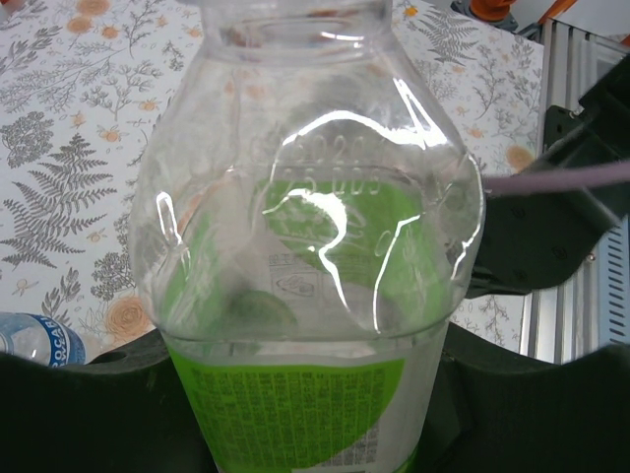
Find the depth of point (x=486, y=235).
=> 216 mm
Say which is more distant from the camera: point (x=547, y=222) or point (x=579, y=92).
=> point (x=579, y=92)
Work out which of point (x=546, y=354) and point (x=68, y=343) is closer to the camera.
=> point (x=68, y=343)
